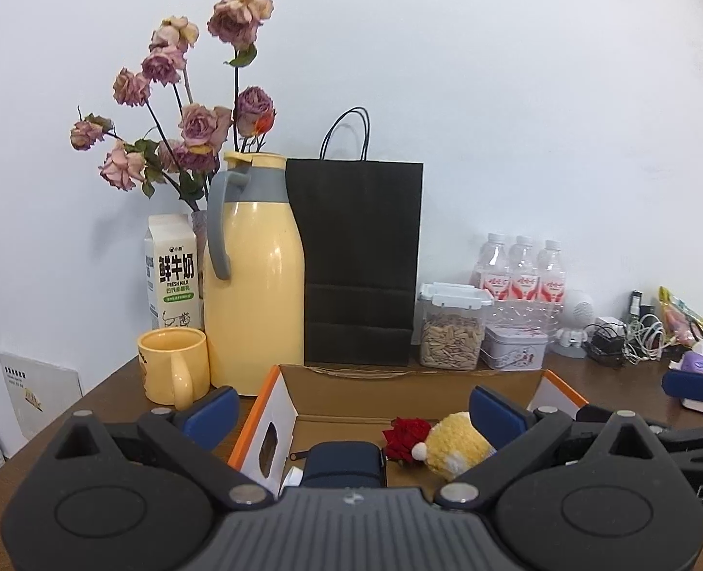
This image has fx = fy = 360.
The z-distance from the camera to the point at (392, 367) is 57.5 centimeters.
The z-distance from the camera to the point at (110, 188) is 65.0 centimeters.
The z-distance from the camera to the point at (133, 127) is 62.5 centimeters.
The z-distance from the camera to the point at (212, 98) is 61.6 centimeters.
The z-distance from the camera to the point at (162, 356) is 38.1 centimeters.
The z-distance from the camera to the point at (383, 330) is 57.3 centimeters.
The actual distance between the point at (392, 367) and the point at (162, 356) is close to 35.3 centimeters.
The estimated depth of the point at (49, 383) from the camera is 73.5 centimeters.
